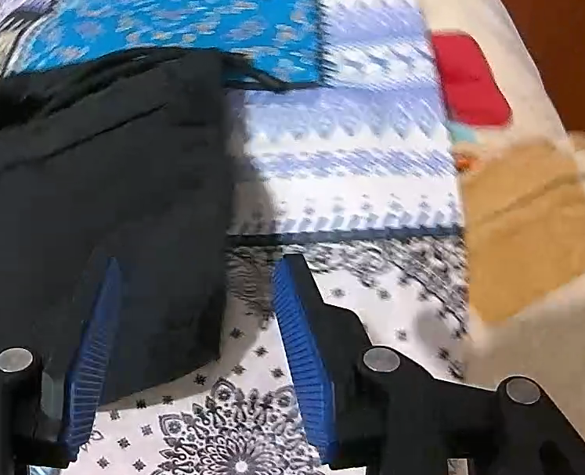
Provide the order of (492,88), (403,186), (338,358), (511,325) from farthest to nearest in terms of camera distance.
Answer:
(492,88) → (403,186) → (511,325) → (338,358)

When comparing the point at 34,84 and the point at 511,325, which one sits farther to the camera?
the point at 34,84

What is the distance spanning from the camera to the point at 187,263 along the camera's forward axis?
248mm

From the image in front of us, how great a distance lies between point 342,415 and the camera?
0.076 meters

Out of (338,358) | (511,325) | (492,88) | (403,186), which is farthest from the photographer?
(492,88)

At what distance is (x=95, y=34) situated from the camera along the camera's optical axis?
0.348 metres

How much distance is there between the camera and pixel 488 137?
1.059 ft

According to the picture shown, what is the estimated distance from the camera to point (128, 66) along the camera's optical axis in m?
0.304

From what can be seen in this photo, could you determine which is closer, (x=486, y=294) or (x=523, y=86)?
(x=486, y=294)

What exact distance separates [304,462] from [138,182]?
0.612 ft

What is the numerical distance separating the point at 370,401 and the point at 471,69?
1.100 ft

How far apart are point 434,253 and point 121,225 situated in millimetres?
176

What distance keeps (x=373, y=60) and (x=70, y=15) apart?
27.9 centimetres

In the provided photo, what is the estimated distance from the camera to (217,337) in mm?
259

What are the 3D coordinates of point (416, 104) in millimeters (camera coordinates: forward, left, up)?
(312, -86, 86)

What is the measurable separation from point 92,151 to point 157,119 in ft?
0.143

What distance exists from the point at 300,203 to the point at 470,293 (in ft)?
0.383

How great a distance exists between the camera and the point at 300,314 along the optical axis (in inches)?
3.90

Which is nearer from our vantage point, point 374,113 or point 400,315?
point 400,315

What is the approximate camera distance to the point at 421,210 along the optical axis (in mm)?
279

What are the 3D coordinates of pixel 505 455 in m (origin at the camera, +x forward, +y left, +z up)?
(0.066, -0.035, -0.035)

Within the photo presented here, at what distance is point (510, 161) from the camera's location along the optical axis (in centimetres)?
27.8

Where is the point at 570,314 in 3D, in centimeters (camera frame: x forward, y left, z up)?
(24.2, -16.0, -5.0)
